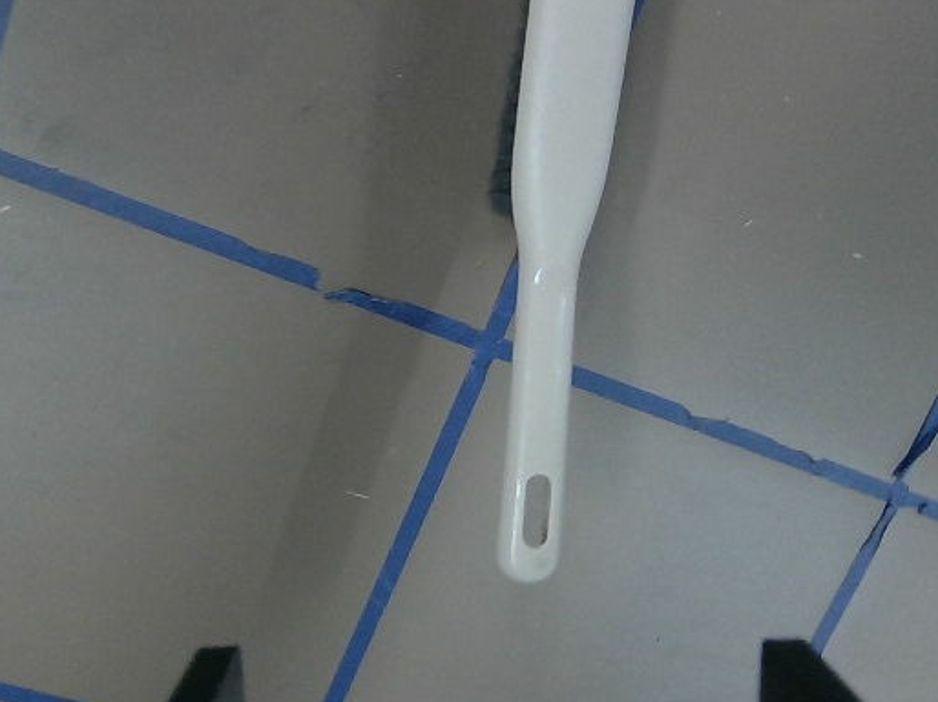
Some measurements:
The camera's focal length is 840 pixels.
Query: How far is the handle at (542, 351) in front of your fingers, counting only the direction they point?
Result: approx. 0.176 m
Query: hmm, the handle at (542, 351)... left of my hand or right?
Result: right
